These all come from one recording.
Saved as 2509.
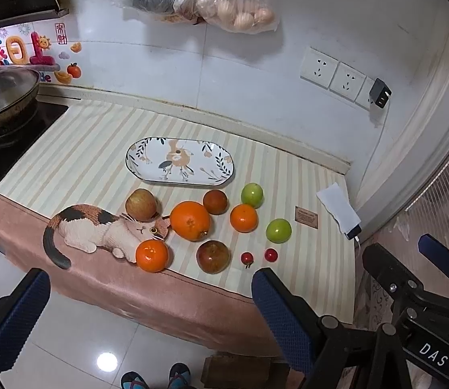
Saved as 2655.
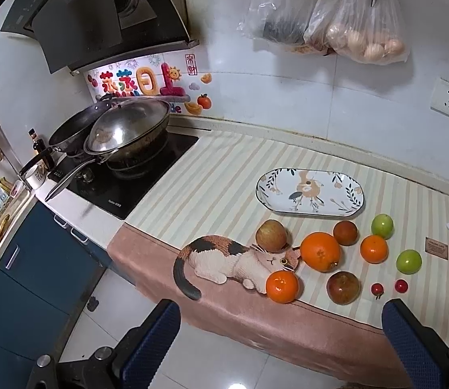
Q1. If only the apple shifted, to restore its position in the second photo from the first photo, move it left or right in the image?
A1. right

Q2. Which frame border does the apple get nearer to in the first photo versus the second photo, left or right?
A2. left

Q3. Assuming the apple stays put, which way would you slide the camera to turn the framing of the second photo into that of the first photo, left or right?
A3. right

